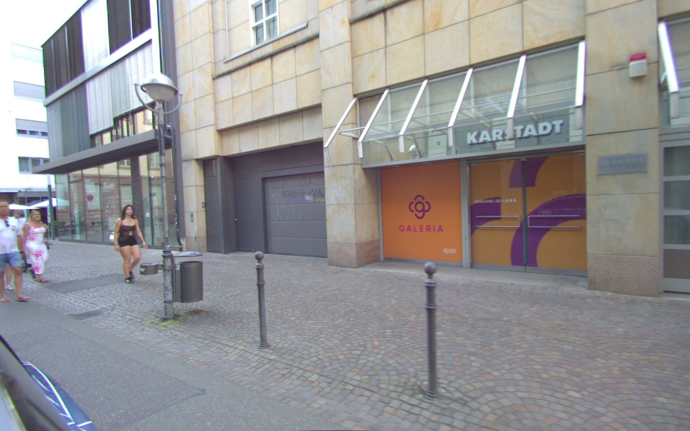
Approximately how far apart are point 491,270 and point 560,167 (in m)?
2.30

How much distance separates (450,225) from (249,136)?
6.26m

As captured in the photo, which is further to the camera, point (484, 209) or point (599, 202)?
point (484, 209)

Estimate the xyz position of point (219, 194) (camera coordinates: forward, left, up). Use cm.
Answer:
(1143, 382, 62)

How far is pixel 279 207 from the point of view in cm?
1074

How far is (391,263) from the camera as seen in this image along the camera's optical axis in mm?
8731

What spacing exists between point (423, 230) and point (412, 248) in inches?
20.1

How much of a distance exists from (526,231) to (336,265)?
4.12 m

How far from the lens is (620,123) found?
5246 millimetres

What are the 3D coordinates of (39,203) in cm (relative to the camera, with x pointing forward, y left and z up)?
(2872, 2404, 81)

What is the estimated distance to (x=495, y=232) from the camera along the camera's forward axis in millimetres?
7420

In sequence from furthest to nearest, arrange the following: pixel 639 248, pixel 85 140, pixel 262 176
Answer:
pixel 85 140 > pixel 262 176 > pixel 639 248

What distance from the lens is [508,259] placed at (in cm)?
727

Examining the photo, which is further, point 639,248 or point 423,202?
point 423,202

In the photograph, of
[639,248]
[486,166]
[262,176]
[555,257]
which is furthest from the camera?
[262,176]

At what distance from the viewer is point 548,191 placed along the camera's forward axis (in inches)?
266

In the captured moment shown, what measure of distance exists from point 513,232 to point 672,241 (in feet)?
7.77

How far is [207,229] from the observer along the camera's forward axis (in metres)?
12.2

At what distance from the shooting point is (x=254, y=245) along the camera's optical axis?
11.3m

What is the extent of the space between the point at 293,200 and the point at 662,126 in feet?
26.1

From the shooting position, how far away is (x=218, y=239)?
12.0 m

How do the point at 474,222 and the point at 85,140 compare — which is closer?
the point at 474,222

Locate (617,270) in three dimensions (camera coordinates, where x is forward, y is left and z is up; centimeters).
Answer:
(537, -416, -82)
